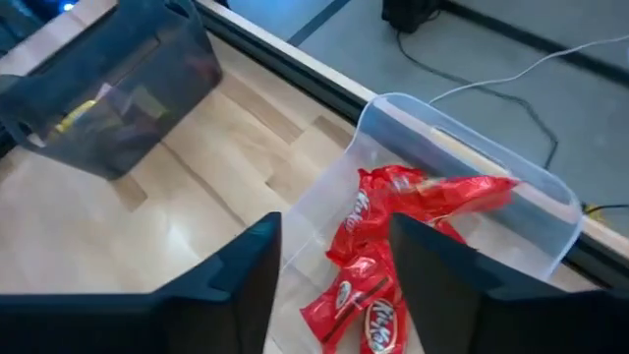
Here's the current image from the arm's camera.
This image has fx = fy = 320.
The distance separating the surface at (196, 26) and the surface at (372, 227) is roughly 24.5 centimeters.
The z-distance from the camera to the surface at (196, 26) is 29.6 centimeters.
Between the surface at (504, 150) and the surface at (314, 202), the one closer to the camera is the surface at (504, 150).
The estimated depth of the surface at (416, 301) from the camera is 8.5 centimeters.
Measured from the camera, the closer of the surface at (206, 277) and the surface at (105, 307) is the surface at (105, 307).
